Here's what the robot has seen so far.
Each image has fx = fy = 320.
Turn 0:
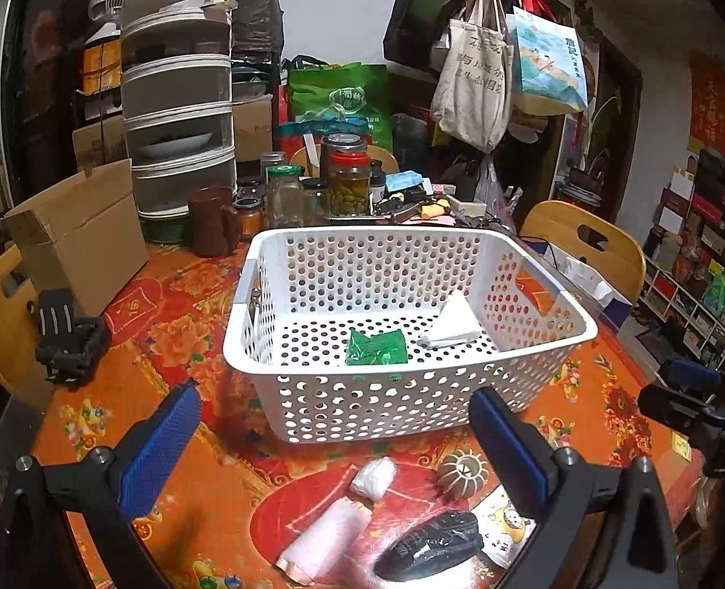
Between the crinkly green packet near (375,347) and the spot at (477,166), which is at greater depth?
the spot at (477,166)

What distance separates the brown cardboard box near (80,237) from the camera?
about 30 centimeters

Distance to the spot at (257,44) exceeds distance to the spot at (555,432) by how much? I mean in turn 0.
about 47 centimeters

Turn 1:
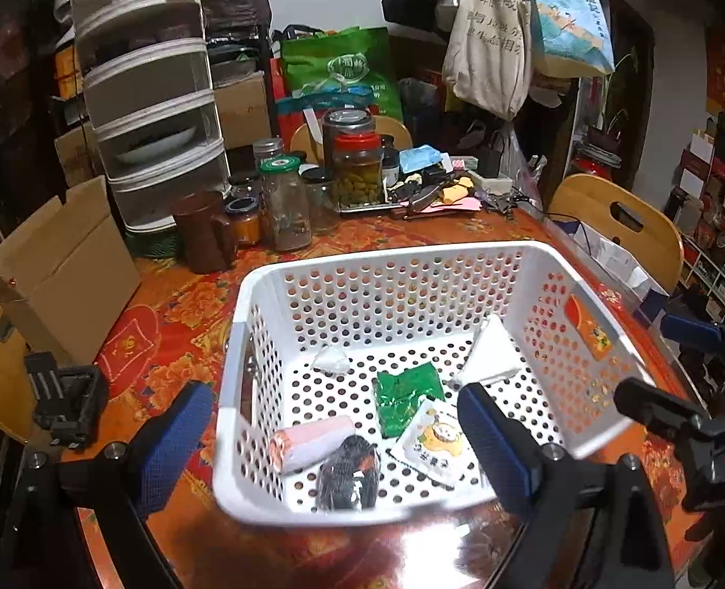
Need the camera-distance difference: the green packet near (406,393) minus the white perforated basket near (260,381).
about 5 centimeters

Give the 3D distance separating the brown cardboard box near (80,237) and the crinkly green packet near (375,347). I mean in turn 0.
about 42 centimeters

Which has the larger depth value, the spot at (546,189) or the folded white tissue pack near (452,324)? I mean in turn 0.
the spot at (546,189)

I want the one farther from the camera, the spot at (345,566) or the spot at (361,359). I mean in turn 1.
the spot at (361,359)

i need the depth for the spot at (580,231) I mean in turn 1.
about 63 centimeters

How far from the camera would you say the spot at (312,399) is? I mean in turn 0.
about 20 centimeters

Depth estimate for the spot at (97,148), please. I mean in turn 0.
about 68 centimeters

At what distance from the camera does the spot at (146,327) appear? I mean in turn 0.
about 36 centimeters

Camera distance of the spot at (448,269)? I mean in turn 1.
about 30 centimeters

